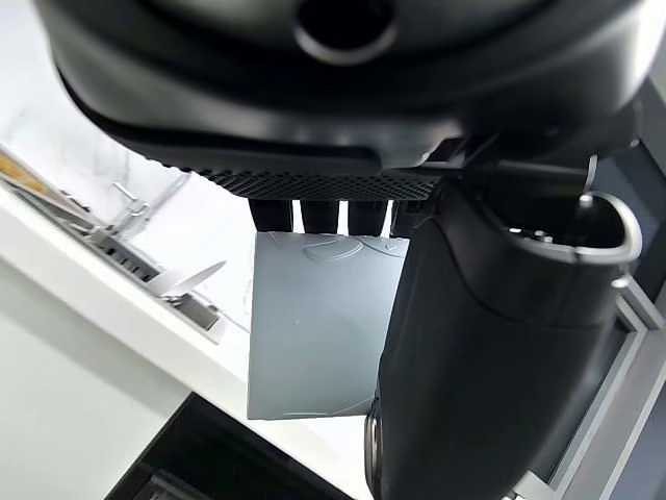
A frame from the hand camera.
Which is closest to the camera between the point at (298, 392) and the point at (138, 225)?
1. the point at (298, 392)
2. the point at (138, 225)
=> 1
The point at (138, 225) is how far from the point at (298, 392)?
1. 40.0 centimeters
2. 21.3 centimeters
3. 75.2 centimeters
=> 3
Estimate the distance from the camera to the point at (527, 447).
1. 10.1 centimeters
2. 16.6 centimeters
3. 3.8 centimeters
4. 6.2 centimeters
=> 4
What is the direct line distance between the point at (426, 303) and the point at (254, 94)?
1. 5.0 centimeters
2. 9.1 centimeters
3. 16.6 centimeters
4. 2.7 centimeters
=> 1
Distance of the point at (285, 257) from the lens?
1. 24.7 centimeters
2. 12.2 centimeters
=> 2
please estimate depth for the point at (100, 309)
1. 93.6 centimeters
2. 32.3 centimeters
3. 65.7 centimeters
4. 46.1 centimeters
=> 2
